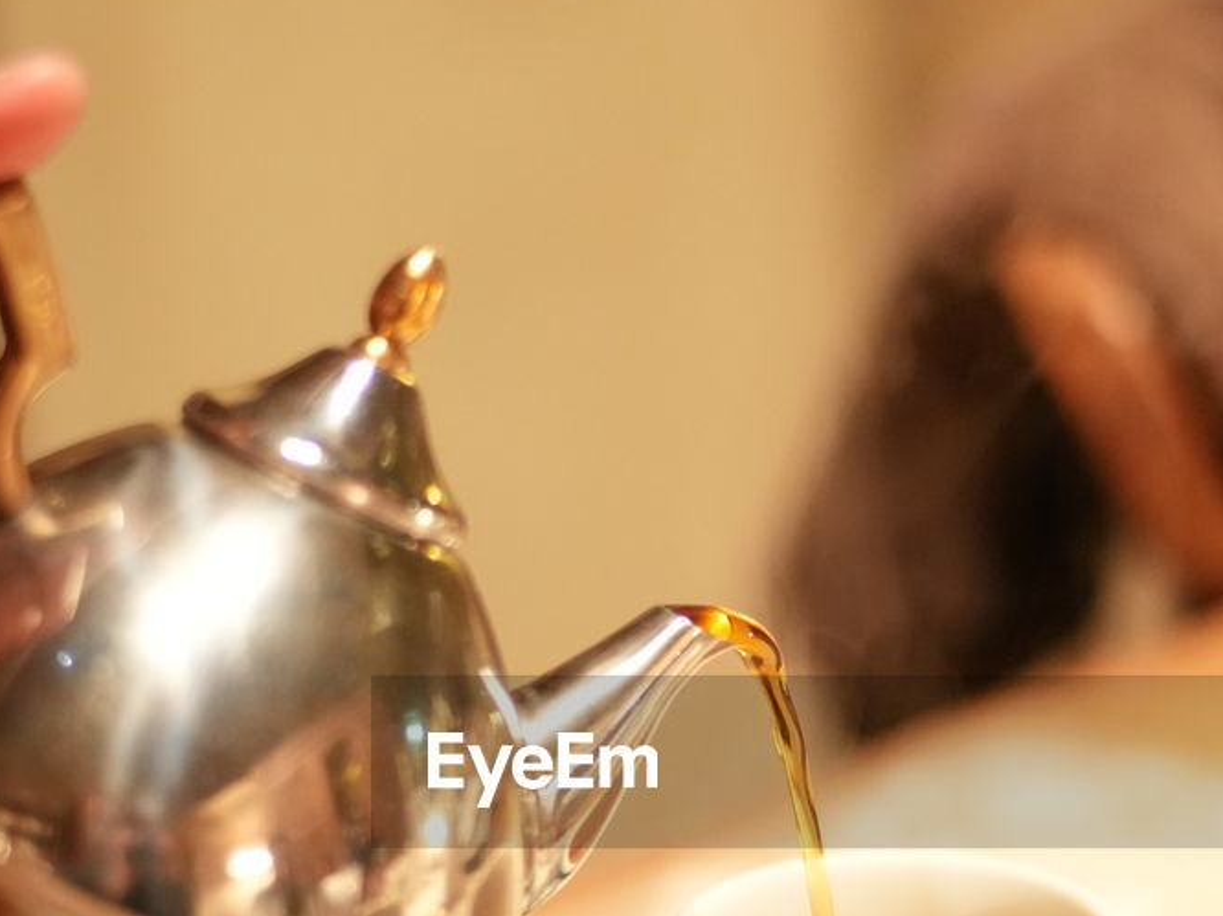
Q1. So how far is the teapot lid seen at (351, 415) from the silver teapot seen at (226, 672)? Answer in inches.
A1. 1.7 in.

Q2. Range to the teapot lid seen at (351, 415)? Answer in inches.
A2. 19.0 in.

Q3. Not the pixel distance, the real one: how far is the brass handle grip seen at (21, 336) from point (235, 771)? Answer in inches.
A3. 2.8 in.

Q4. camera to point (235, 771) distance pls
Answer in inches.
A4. 18.4 in.

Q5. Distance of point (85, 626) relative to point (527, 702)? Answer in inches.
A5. 2.7 in.

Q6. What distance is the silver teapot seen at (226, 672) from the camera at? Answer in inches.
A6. 18.5 in.

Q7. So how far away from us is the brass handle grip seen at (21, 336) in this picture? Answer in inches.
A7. 18.9 in.

